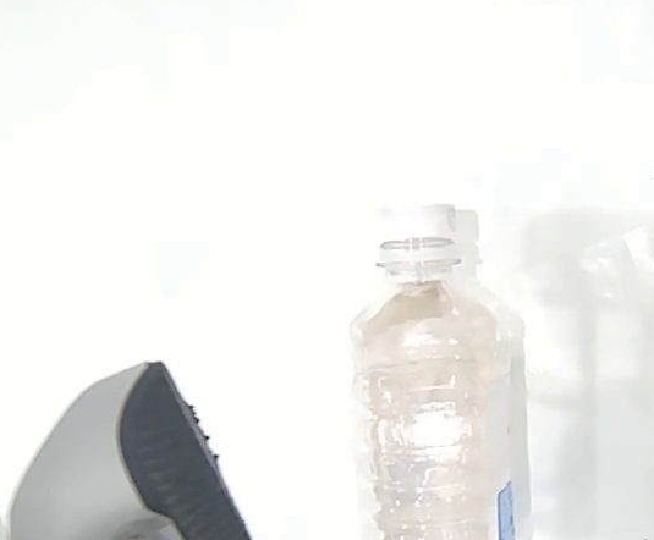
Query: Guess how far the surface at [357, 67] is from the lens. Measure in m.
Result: around 0.258 m
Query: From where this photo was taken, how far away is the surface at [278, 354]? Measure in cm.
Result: around 27.8 cm
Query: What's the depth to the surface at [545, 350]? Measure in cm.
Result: around 24.1 cm
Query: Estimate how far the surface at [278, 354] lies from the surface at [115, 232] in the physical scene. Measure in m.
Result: around 0.090 m
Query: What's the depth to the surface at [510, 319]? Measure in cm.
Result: around 24.4 cm
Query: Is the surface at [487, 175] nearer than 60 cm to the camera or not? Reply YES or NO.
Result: YES
